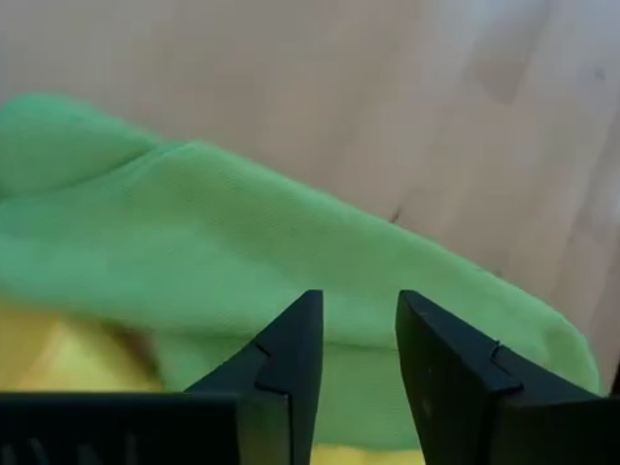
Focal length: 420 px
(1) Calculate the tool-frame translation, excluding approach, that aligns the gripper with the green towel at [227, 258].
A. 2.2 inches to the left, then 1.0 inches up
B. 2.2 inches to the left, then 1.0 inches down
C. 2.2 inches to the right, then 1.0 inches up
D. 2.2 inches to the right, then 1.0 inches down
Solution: B.
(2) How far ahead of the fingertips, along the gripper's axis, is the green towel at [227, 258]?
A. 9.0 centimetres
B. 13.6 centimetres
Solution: A.
